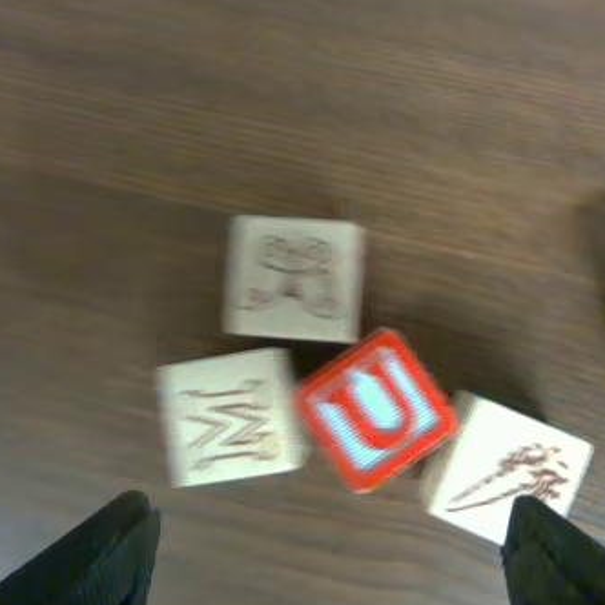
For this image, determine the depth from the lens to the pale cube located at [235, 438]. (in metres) ~0.146 metres
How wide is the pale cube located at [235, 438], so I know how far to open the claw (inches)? ~1.3 inches
